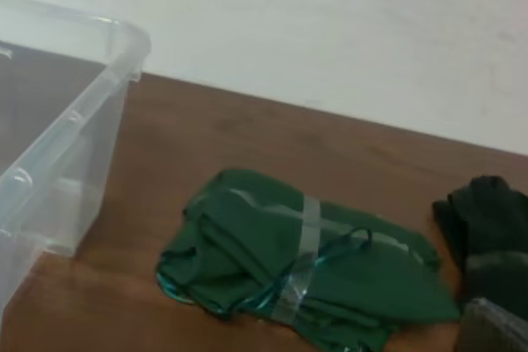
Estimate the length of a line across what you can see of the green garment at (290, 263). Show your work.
Real size ≈ 16.3 cm
Opposite edges: (184, 224), (445, 321)
Size in pixels = √((445 − 184)² + (321 − 224)²) = 278 px
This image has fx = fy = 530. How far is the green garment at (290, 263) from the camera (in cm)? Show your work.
Depth = focal length × real size ÷ size in pixels = 530 × 16.3 ÷ 278 = 31.1 cm
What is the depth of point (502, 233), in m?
0.394
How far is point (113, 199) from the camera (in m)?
0.408
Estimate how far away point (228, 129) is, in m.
0.540
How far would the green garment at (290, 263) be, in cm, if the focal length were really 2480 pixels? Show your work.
Depth = focal length × real size ÷ size in pixels = 2480 × 16.3 ÷ 278 = 145.4 cm
